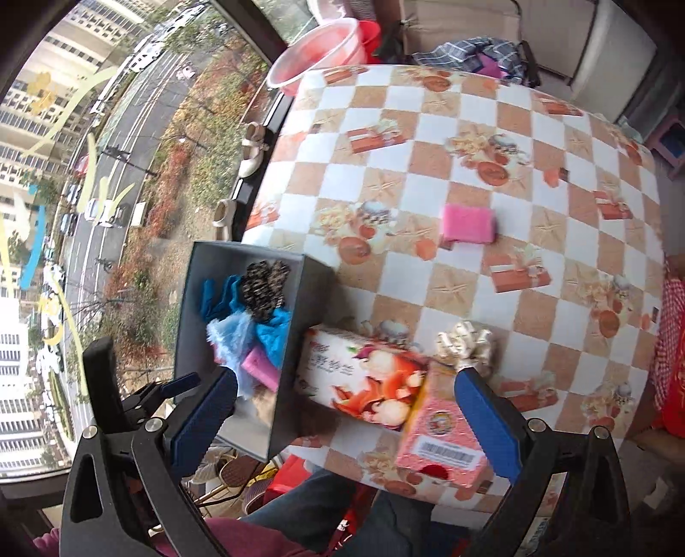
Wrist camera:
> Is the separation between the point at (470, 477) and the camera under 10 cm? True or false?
False
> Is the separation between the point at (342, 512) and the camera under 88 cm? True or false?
True
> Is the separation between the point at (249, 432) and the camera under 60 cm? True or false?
True
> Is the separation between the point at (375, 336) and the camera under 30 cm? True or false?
False
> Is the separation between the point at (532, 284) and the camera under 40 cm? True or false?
True
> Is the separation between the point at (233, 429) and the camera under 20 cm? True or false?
False
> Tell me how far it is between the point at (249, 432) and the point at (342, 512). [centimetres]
About 30.1 cm
